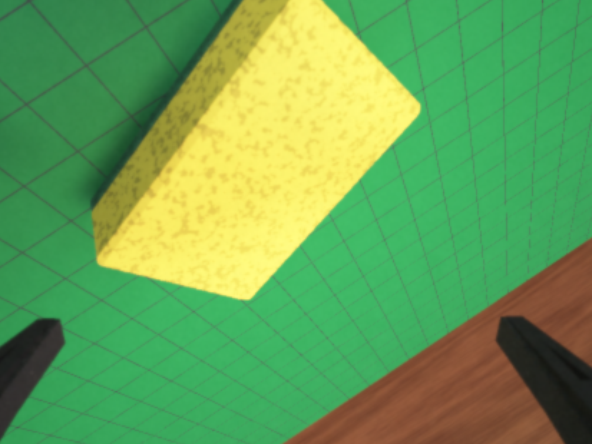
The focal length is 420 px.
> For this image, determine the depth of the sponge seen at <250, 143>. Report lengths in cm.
approximately 13.0 centimeters
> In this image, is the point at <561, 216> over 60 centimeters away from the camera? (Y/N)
N
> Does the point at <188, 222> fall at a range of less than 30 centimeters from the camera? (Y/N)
Y
